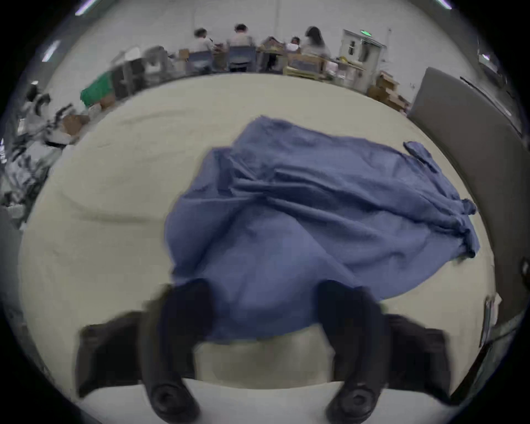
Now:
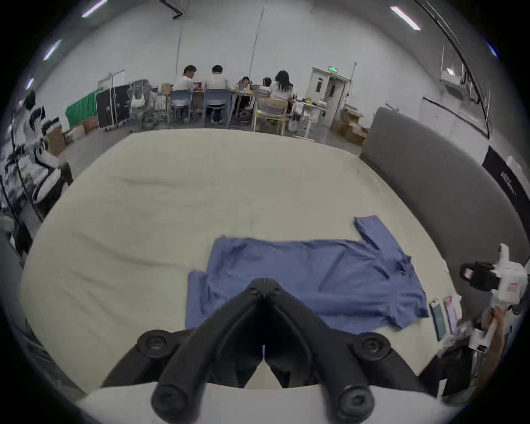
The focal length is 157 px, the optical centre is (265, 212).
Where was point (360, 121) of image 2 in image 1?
[397, 89]
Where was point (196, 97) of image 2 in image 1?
[218, 58]
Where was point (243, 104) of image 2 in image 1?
[270, 64]
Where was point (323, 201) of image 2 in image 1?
[395, 145]
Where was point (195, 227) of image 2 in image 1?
[196, 155]
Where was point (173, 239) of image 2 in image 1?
[154, 177]
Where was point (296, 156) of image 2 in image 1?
[344, 96]
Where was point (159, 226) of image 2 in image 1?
[141, 160]
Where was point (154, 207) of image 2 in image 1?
[144, 139]
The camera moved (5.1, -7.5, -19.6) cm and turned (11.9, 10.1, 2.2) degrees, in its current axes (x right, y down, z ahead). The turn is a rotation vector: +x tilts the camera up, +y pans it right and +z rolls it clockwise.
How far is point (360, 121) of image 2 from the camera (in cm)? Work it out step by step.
In image 1: (397, 89)
Lens distortion: too large to triangulate
Depth ~ 515.8 cm
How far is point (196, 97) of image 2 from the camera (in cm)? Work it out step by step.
In image 1: (218, 58)
Lens distortion: too large to triangulate
Depth ~ 243.9 cm
